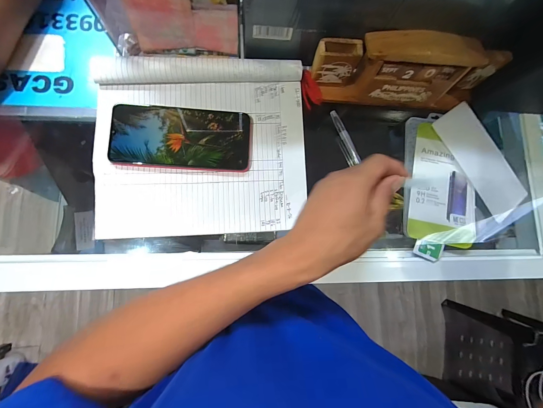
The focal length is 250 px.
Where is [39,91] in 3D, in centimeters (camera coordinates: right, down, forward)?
(-28.2, -13.6, 30.7)

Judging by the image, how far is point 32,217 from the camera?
119.7 centimetres

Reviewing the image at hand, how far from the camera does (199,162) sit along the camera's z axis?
0.983ft

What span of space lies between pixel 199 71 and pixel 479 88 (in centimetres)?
38.1

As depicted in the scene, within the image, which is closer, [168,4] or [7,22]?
[168,4]

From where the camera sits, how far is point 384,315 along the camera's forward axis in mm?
1329

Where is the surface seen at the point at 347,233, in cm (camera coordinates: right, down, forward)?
(6.7, 2.6, 22.3)

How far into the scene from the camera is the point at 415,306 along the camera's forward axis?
1371mm

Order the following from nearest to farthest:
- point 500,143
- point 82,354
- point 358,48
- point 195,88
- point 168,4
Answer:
1. point 82,354
2. point 168,4
3. point 358,48
4. point 195,88
5. point 500,143

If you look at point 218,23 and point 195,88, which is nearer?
point 218,23

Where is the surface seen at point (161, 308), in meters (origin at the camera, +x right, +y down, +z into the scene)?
(-0.098, 0.093, 0.224)

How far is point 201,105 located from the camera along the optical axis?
0.315 m

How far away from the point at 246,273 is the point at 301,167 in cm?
15.3

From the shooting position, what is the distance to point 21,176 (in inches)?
19.91

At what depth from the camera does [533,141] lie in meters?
0.373

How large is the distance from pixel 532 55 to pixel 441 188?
0.176 m

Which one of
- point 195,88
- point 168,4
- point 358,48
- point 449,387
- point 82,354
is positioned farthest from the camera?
point 449,387

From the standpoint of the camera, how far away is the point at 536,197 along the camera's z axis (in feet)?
1.175

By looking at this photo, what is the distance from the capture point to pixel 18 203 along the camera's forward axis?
1.218 m

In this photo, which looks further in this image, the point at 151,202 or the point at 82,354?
the point at 151,202

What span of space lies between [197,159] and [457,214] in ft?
1.121

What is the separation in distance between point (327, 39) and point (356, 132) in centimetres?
19.8

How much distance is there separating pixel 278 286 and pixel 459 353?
1.676 metres
